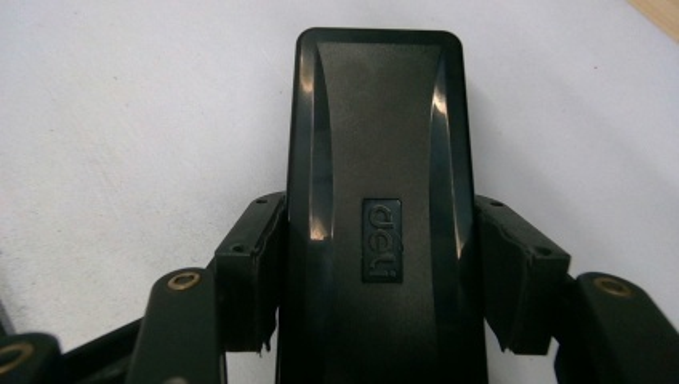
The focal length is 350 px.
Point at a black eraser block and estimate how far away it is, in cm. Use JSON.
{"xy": [377, 199], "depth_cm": 7.6}
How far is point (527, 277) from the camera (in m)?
0.061
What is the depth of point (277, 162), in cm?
12.2
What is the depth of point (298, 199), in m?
0.077
